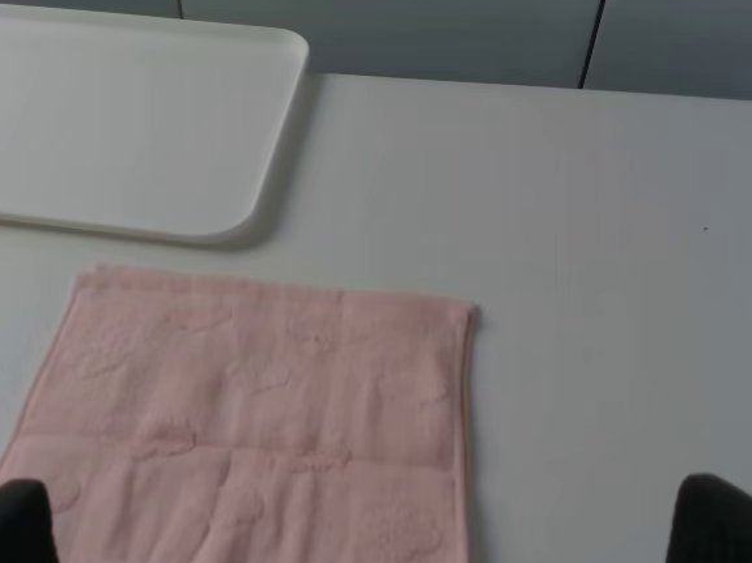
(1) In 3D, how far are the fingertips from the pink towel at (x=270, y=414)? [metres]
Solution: 0.311 m
